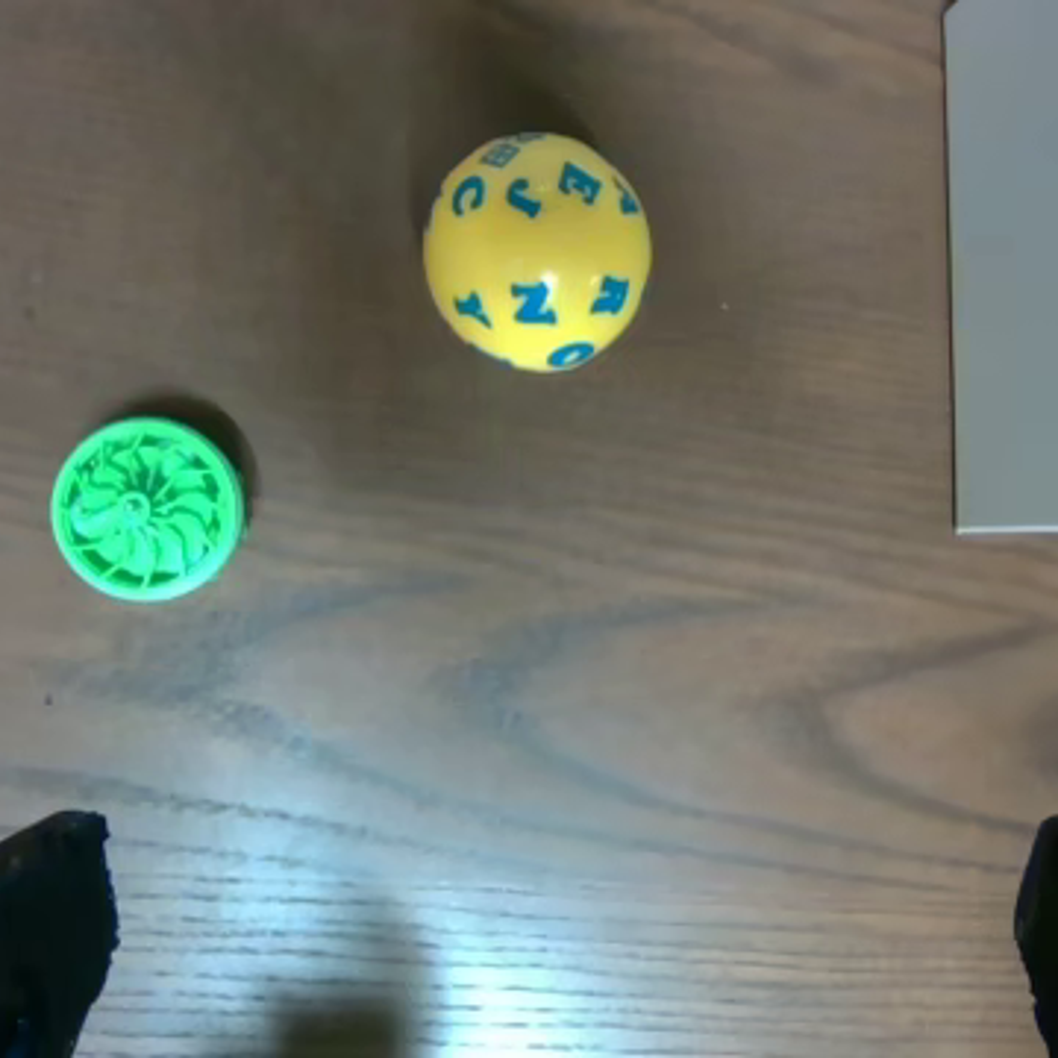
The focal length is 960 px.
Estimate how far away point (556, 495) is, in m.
0.312
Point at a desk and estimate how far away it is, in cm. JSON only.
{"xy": [786, 733], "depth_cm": 32.5}
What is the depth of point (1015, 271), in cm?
29.2
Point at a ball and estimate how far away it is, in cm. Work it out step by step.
Location: (533, 251)
Endpoints: (496, 356), (582, 141)
Size in pixels = √((582 − 496)² + (356 − 141)²) = 232 px
Actual size ≈ 6.2 cm
Depth = focal length × actual size / size in pixels = 960 × 6.2 / 232 = 25.7 cm
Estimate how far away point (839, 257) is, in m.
0.330
